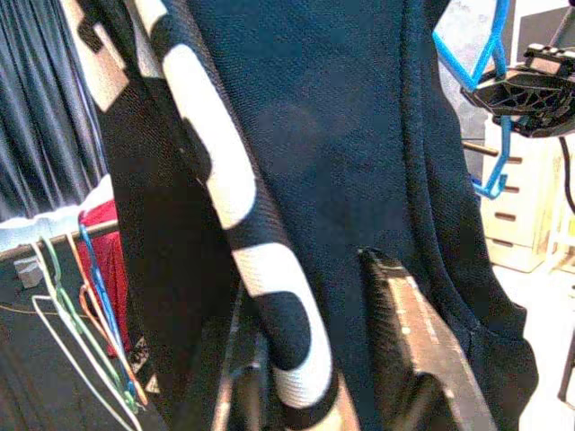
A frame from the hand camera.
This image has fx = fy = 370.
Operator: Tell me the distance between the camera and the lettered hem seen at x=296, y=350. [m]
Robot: 0.066 m
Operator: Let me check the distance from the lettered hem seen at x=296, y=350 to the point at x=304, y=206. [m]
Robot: 0.037 m
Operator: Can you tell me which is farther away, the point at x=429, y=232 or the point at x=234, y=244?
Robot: the point at x=429, y=232
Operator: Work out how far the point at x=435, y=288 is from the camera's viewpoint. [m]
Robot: 0.125 m
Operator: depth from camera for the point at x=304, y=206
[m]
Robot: 0.092 m
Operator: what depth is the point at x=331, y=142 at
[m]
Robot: 0.099 m
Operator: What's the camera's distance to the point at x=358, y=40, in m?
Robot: 0.104 m
